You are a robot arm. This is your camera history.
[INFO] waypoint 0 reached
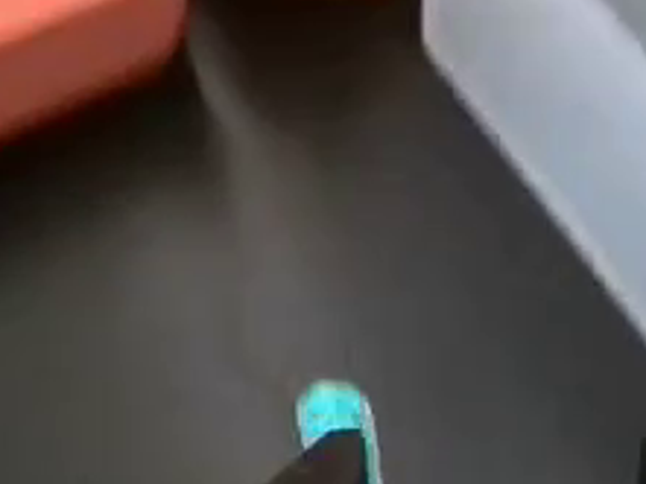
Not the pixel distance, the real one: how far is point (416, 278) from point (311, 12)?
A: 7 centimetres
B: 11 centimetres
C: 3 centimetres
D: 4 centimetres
B
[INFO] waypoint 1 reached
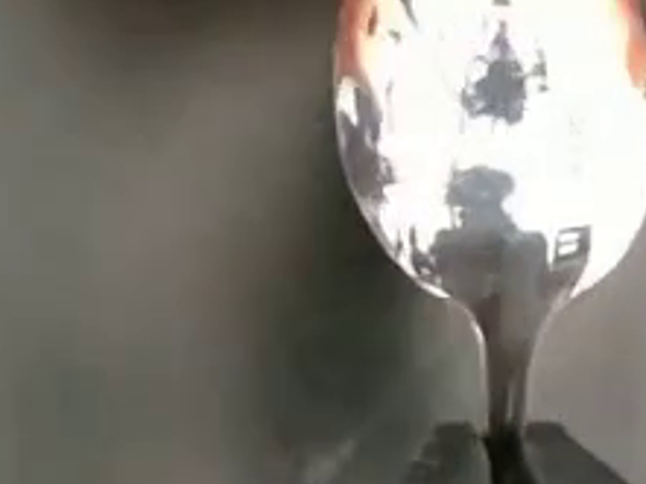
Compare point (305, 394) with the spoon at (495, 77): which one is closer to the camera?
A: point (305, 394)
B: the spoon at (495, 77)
B
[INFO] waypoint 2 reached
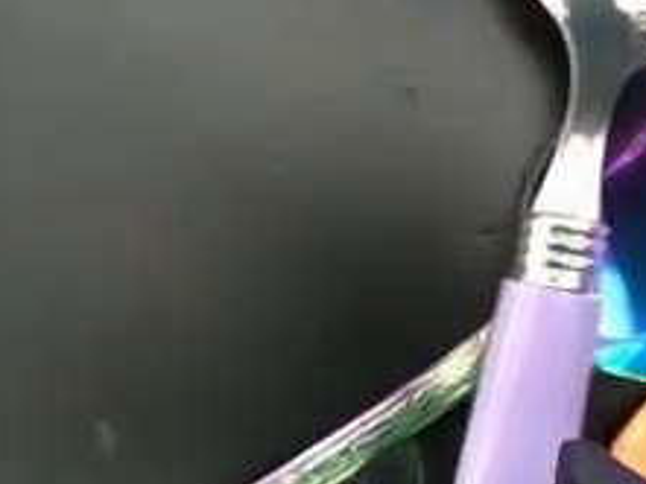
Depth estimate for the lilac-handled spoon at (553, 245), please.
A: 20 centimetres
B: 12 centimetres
B
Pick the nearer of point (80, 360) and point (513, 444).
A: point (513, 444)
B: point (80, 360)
A
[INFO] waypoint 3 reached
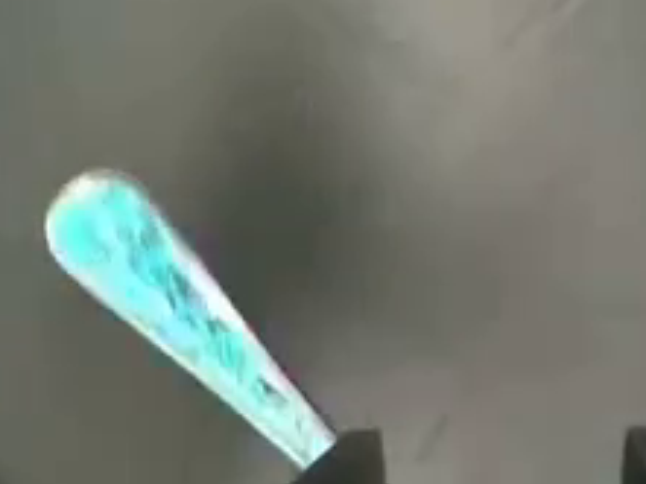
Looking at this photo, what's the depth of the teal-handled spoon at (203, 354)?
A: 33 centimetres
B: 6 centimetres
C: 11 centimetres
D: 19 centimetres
D
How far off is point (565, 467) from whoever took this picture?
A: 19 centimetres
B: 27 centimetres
A
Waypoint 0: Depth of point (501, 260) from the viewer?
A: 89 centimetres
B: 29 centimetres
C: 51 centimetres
B
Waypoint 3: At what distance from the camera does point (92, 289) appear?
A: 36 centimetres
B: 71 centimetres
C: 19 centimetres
C
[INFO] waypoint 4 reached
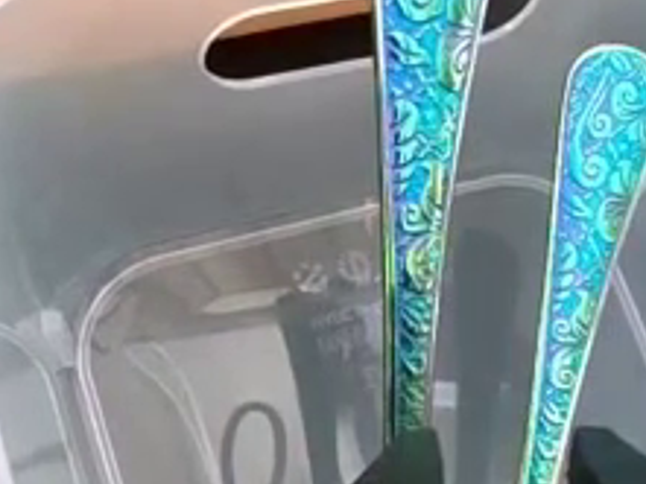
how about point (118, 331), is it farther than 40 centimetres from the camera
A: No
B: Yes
A
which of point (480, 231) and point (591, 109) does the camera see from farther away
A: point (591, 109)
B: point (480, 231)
B
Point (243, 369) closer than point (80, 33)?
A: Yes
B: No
B
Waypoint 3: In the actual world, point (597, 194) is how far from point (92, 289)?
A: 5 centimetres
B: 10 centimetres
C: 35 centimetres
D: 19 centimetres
B
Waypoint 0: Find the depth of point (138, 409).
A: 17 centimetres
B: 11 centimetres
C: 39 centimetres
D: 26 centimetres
D
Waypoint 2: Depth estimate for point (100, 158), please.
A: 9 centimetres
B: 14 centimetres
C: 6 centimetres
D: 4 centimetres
B
